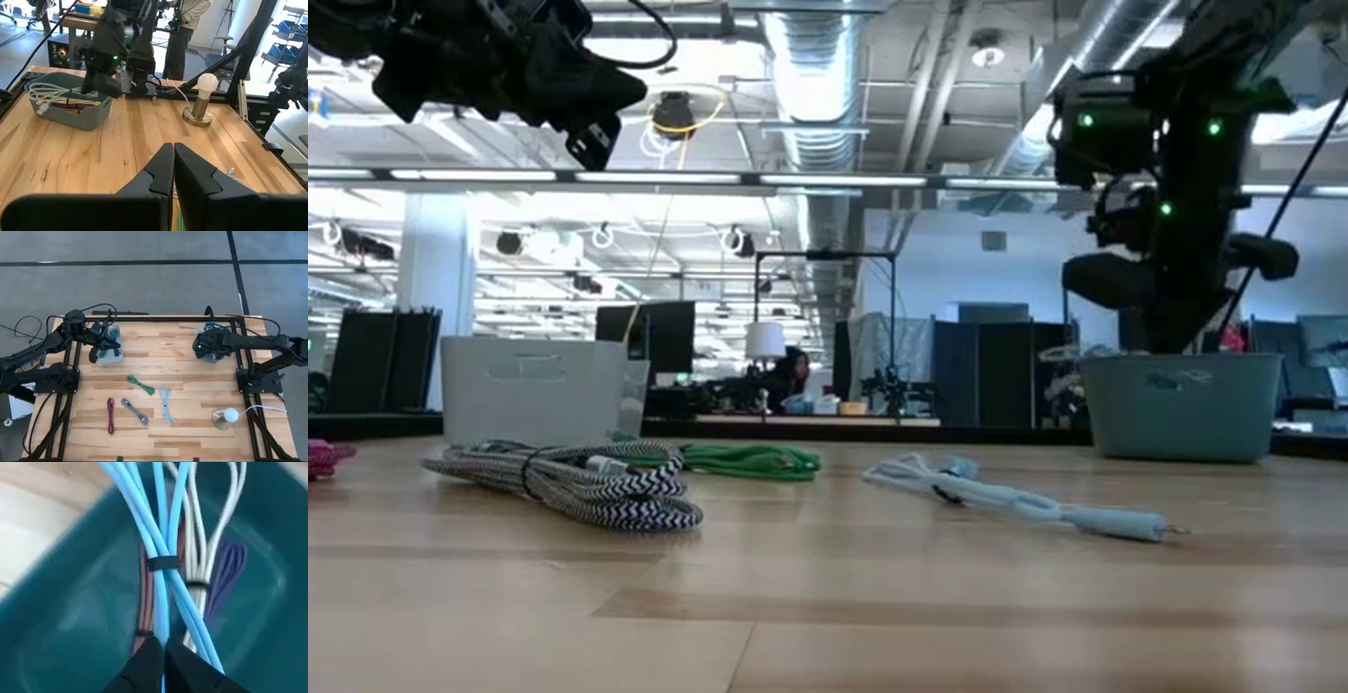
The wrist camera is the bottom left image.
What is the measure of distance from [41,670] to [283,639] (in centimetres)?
14.2

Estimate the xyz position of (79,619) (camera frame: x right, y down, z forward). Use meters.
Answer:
(-0.044, 0.024, 0.172)

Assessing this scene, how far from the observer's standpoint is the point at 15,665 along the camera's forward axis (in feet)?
0.515

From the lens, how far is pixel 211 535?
19.7cm

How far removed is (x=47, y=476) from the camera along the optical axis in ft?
0.627

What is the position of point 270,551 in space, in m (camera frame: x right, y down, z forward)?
(0.078, -0.017, 0.208)

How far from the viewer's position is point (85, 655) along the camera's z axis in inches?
6.61

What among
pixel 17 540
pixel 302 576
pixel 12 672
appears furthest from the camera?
pixel 302 576

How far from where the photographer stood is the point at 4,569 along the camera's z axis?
17.1 cm

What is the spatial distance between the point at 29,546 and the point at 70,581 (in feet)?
0.111

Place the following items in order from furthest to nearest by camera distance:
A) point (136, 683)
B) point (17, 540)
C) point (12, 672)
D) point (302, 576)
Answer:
point (302, 576) → point (17, 540) → point (12, 672) → point (136, 683)

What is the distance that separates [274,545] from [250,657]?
0.075m

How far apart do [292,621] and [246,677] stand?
4.4cm

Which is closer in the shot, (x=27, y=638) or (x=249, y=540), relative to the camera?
(x=27, y=638)

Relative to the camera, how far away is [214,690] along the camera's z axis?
0.067m

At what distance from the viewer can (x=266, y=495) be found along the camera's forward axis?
0.610 ft

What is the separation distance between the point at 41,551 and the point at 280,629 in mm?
154

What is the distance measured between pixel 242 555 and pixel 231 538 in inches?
0.52

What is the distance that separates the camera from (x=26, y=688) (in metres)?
0.156

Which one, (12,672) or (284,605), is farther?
(284,605)

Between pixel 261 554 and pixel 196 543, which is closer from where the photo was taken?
pixel 196 543

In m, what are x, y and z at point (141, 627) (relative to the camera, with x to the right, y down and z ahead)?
(-0.008, 0.030, 0.177)

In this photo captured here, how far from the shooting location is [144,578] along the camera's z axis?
7.23 inches
